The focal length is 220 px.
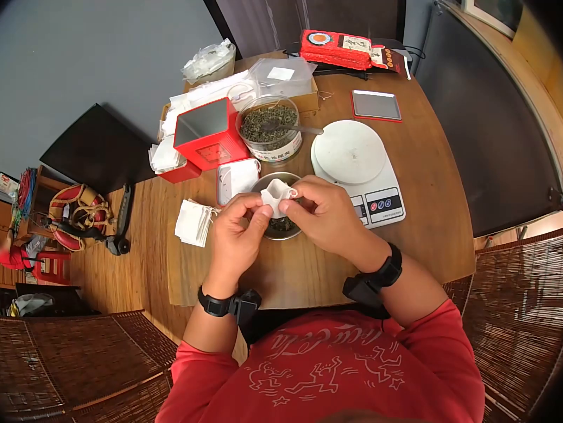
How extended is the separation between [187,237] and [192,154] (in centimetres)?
17.0

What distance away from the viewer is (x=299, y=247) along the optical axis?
39.7 cm

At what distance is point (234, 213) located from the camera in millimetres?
286

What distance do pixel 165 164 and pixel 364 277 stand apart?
0.41 meters

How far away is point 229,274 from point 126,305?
151.4 centimetres

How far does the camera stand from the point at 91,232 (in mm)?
1032

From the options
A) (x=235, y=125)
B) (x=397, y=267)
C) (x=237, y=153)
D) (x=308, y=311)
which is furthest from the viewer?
(x=308, y=311)

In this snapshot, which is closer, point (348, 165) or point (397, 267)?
point (397, 267)

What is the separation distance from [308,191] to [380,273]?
0.508ft

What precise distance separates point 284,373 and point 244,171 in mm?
395

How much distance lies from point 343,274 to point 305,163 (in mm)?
228

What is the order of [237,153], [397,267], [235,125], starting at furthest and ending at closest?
[237,153], [235,125], [397,267]

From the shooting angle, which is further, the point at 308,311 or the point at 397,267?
the point at 308,311

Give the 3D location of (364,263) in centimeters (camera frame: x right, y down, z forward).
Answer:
(11.3, 6.9, 27.4)

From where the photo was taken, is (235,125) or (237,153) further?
(237,153)

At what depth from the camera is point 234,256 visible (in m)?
0.28

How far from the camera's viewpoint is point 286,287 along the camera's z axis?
15.15 inches

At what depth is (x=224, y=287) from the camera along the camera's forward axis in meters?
0.29

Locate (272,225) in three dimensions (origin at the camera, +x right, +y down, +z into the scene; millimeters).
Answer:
(-16, 27, 411)

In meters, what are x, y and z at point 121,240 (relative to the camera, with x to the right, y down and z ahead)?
(-1.099, 0.197, 1.189)

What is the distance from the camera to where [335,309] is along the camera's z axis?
47.4 cm

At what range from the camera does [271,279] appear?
1.289 ft

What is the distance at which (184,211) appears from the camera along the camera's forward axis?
0.42 m
